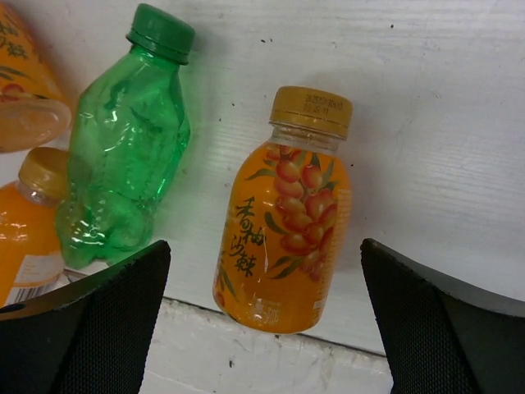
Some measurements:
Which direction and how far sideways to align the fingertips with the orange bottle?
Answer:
Right: 0.8 cm.
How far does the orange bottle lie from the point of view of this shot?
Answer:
14.1 cm.
